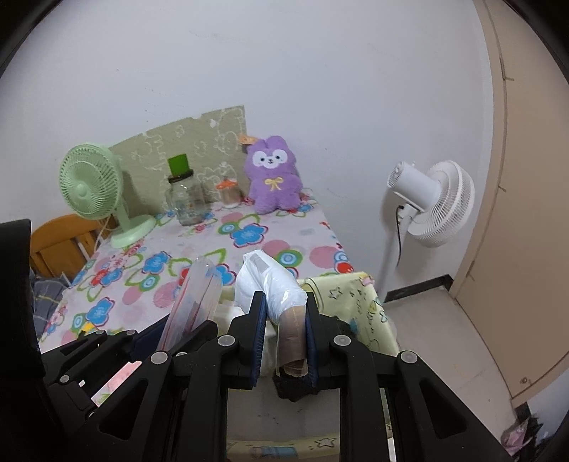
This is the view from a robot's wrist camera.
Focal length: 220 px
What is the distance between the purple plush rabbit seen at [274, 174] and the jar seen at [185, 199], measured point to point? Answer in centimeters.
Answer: about 23.6 centimetres
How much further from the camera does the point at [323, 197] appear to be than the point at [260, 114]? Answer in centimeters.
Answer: about 16.6 centimetres
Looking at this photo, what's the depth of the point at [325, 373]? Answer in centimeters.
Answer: about 6.6 centimetres
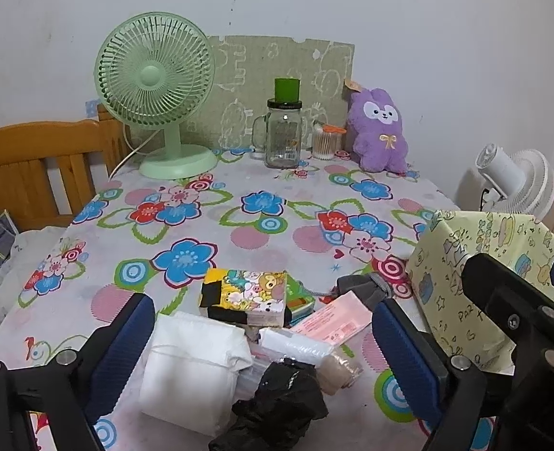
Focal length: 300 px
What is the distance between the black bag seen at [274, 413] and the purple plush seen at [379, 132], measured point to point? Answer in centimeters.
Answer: about 60.1 centimetres
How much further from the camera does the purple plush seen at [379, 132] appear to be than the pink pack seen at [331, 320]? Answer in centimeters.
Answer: about 35.6 centimetres
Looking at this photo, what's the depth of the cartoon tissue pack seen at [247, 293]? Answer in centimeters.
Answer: about 25.0 centimetres
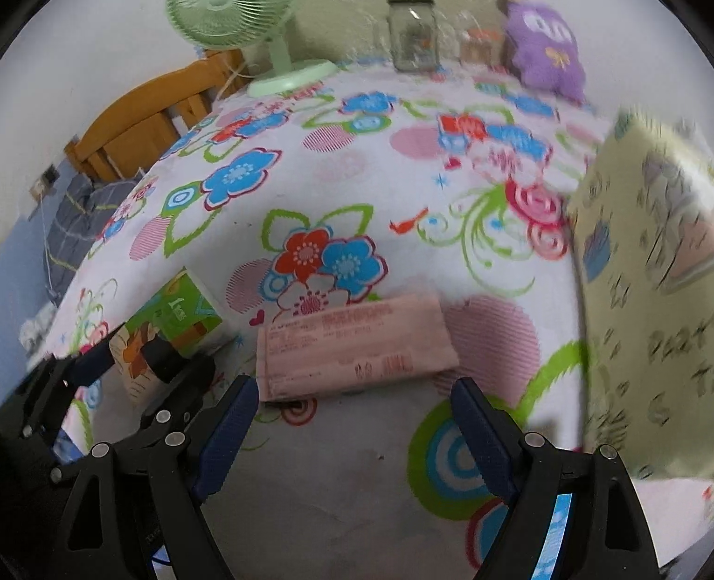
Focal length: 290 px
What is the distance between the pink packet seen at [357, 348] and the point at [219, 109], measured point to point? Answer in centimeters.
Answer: about 52.3 centimetres
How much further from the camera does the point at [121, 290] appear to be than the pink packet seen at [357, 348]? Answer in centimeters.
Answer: about 6.4 centimetres
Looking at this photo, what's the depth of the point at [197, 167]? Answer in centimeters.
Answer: about 27.8 centimetres
